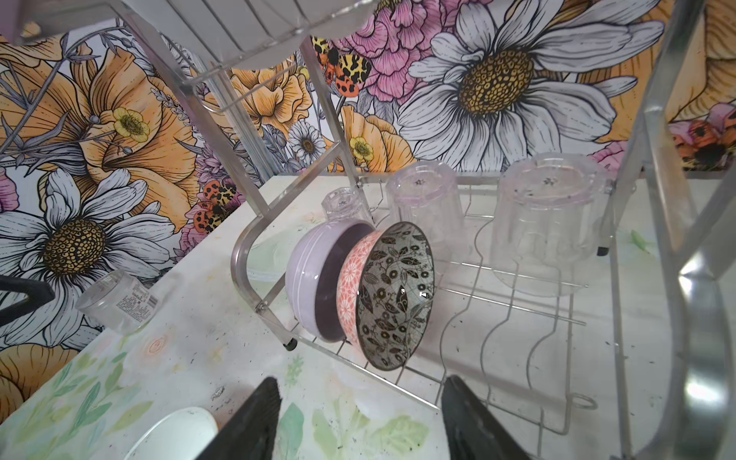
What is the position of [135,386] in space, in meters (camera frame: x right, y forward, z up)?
(-0.335, 0.382, -0.198)

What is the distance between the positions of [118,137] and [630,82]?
0.867m

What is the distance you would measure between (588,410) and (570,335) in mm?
62

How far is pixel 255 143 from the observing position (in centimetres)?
76.4

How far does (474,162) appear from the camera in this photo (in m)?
0.491

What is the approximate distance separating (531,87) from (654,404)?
1.217 feet

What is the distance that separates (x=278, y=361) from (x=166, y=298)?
0.331 metres

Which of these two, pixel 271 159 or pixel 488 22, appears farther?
pixel 271 159

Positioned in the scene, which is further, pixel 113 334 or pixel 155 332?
pixel 113 334

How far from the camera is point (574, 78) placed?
0.345m

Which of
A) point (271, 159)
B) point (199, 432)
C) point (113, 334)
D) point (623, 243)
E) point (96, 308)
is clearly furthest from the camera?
point (271, 159)

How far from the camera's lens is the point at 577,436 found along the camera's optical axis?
0.658 feet

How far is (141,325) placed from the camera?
0.468 metres

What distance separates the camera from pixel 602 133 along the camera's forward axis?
0.369 m

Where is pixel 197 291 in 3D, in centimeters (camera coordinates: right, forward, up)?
(-31.2, 49.4, -8.5)

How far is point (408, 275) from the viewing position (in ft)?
0.892

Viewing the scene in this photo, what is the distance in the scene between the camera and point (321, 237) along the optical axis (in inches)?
8.62
